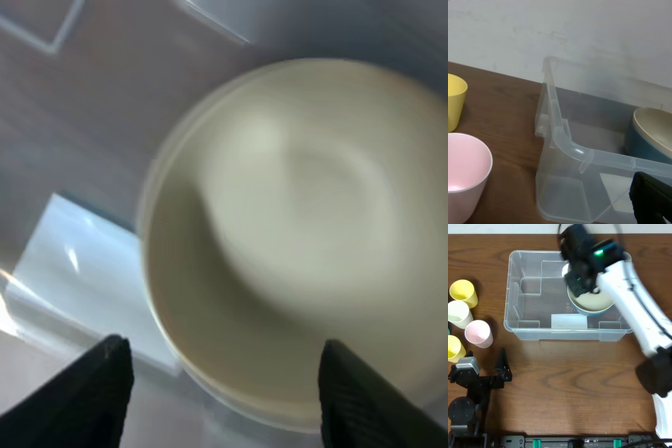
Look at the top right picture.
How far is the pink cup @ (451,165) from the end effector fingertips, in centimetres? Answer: 17.8 cm
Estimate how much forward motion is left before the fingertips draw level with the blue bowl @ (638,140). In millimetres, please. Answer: 226 mm
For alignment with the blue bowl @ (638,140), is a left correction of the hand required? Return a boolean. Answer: false
